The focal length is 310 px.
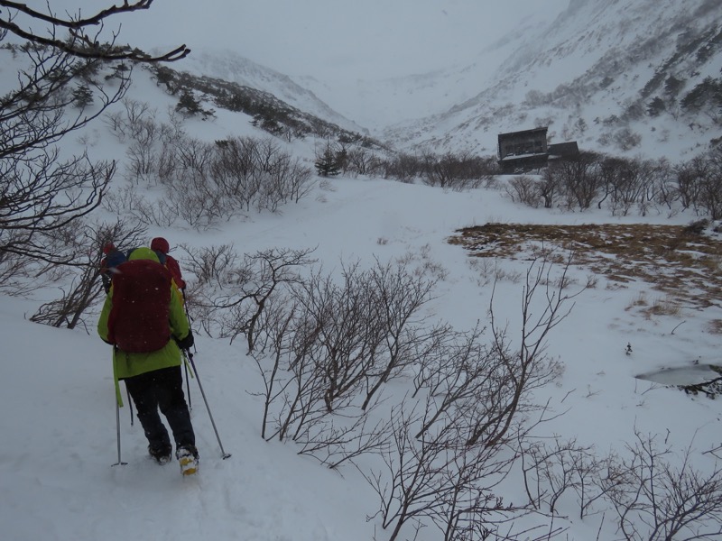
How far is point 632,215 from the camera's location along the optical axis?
21031mm

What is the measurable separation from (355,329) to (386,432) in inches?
71.7

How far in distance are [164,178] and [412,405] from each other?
1956cm

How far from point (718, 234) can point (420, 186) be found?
1745cm

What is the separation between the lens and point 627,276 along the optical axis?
11.6 m

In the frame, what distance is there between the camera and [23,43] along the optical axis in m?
26.2

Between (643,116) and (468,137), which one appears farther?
(468,137)

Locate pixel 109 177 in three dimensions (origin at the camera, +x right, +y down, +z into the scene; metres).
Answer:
(-2.20, -0.82, 2.76)

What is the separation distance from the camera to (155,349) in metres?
2.63

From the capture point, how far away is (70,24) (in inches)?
43.6

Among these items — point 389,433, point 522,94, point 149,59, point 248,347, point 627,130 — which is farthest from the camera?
point 522,94

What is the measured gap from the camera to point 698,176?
22.6 m

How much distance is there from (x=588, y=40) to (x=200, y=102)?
8756cm

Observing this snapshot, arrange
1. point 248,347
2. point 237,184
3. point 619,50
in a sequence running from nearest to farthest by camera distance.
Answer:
point 248,347
point 237,184
point 619,50

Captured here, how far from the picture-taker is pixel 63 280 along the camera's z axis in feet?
32.3

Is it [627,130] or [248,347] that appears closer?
[248,347]

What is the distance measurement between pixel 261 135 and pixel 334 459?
28.3m

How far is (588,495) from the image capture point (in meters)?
4.82

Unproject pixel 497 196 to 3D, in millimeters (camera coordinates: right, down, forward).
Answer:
(11151, -6073, 25672)

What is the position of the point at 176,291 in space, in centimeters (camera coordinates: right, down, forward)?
(-172, 20, 294)

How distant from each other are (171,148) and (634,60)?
73.2m

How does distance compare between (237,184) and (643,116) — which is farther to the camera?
(643,116)

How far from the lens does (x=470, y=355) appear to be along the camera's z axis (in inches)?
295
